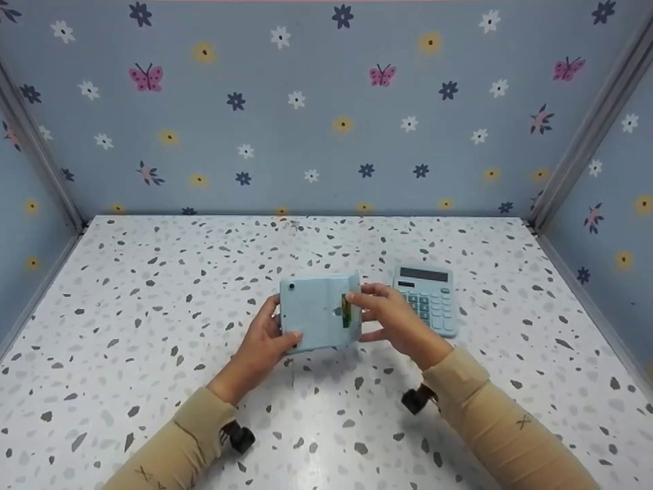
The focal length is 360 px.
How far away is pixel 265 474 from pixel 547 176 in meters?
0.898

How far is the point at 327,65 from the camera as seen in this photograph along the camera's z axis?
2.312 ft

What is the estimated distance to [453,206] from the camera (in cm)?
95.8

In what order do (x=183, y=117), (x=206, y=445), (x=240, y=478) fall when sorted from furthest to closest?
(x=183, y=117) > (x=240, y=478) > (x=206, y=445)

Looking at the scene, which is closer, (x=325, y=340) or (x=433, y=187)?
(x=325, y=340)

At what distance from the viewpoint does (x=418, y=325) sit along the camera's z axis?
504mm

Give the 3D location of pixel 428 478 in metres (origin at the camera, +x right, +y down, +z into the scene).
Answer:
(0.143, 0.331, 0.511)

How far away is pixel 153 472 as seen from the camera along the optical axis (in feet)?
1.320

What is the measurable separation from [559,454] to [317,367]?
0.348 m

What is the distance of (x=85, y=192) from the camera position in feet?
2.802

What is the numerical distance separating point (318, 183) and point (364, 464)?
0.592 meters

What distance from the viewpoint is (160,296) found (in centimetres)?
71.3

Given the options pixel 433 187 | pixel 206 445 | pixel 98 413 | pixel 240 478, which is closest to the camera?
pixel 206 445

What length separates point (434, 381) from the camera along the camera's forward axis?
1.576 ft

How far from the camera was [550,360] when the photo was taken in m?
0.664

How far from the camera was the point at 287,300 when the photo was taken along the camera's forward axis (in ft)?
1.786

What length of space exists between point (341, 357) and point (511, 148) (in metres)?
0.620

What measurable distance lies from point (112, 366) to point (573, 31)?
1.032m

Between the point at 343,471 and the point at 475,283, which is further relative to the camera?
the point at 475,283

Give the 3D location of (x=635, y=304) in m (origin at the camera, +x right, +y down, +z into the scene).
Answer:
(0.608, 0.118, 0.736)

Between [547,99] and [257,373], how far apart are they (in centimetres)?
79.5

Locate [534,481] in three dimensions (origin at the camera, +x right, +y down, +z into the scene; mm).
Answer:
(232, 266, 411)
